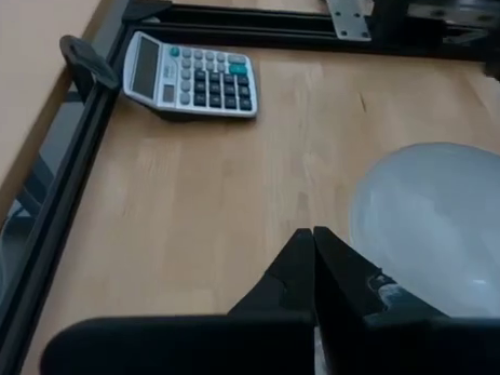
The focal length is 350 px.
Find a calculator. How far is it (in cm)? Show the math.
Position in the image: (190, 82)
Edge pixels: (123, 68), (256, 98)
Apparent span = √((256 - 123)² + (98 - 68)²) = 136 px
Physical span ≈ 14.4 cm
Distance from the camera = focal length × physical span / apparent span = 350 × 14.4 / 136 = 37.1 cm
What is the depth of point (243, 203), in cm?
33.1
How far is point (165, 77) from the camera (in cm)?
38.8
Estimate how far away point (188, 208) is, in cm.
32.1
